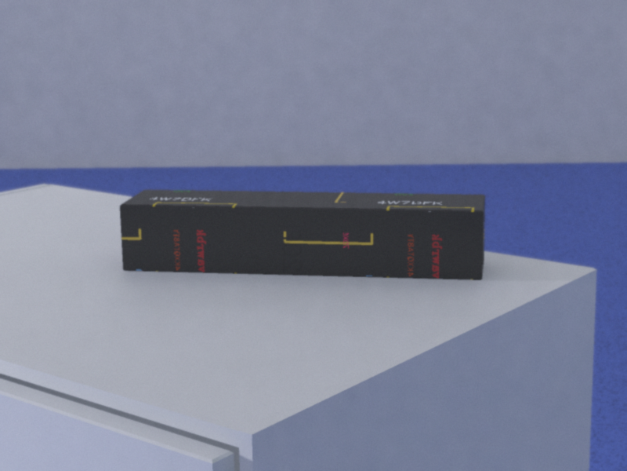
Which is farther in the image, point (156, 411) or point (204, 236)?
point (204, 236)

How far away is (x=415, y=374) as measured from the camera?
0.534 m

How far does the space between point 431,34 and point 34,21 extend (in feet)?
4.709

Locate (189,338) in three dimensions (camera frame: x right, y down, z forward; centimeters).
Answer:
(-5.9, 4.9, 56.4)

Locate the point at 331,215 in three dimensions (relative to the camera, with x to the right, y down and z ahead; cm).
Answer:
(1.0, -1.1, 66.1)

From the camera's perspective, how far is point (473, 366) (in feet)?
1.887

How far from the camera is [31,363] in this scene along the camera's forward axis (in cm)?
53.3

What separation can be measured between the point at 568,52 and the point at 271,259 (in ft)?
12.467

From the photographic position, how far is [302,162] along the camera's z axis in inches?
173.86

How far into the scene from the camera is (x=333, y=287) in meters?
0.647

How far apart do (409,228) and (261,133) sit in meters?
3.768

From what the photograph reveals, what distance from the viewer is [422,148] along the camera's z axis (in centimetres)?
439.0

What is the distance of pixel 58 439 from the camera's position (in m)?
0.503

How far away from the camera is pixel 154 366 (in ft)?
1.723

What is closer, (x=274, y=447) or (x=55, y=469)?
(x=274, y=447)

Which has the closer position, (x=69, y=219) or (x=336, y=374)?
(x=336, y=374)

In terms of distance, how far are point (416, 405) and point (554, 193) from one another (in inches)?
132.72
